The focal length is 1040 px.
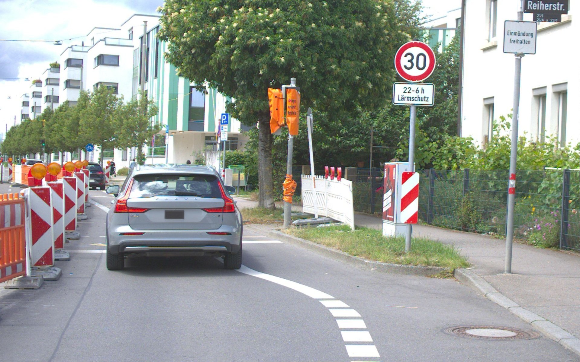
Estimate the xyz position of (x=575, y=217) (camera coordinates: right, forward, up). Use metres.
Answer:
(4.63, 16.69, -0.65)

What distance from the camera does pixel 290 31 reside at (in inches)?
933

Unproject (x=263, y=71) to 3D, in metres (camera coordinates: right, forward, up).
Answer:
(-0.57, 24.31, 2.47)

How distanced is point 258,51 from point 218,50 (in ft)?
3.48

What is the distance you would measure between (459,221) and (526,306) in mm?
12630

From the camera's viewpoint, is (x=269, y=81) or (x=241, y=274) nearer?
(x=241, y=274)

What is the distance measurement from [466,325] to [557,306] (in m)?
1.65

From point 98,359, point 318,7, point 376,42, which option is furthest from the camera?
point 376,42

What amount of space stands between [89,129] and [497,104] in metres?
50.0

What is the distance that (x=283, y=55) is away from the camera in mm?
23490

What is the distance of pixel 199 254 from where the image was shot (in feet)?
43.1

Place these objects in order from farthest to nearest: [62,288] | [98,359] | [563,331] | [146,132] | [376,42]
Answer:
1. [146,132]
2. [376,42]
3. [62,288]
4. [563,331]
5. [98,359]

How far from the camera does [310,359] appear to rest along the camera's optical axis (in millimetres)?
7987

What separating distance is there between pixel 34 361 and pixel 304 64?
53.0ft

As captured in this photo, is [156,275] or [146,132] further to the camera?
[146,132]

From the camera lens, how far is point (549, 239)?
1739 centimetres

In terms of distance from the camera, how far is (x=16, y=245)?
11.7 metres

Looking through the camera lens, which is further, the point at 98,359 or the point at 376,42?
the point at 376,42

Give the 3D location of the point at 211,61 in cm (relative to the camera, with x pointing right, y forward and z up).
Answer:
(-189, 2569, 286)

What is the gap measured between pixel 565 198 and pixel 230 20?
890 cm

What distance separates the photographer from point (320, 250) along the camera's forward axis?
1756 cm

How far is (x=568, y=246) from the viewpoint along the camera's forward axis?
1694cm

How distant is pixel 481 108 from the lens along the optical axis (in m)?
31.1
